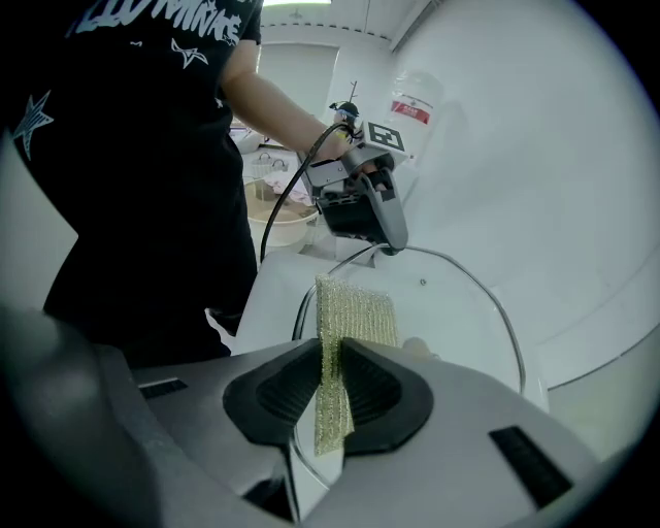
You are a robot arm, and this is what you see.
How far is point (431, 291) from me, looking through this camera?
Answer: 205 mm
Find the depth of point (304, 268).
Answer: 198 mm
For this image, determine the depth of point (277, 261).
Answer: 194 mm
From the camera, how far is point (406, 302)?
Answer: 191 mm
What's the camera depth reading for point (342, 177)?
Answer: 159 mm
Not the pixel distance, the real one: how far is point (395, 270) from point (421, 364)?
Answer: 164 mm
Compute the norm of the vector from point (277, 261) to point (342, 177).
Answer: 128 mm
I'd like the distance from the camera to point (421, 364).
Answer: 60 mm
